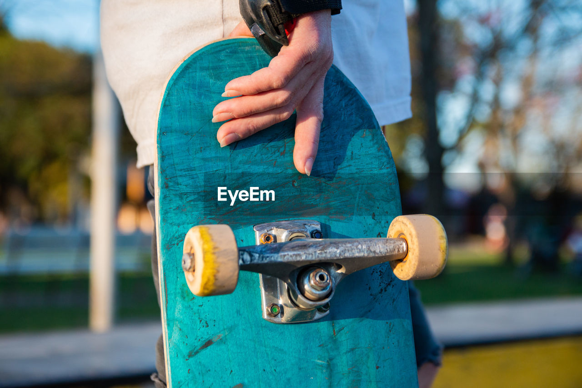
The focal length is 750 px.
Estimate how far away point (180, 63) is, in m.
0.655
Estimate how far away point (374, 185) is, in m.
0.689
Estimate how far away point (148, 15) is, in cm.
67.3
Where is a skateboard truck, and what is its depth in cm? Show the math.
Position in the image: (308, 261)
Endpoints: (184, 270), (445, 251)
Span in pixels = √((445 − 184)² + (270 − 251)²) = 262 px
True span ≈ 20.5 cm
Distance = focal length × true span ÷ span in pixels = 750 × 20.5 ÷ 262 = 58.7 cm
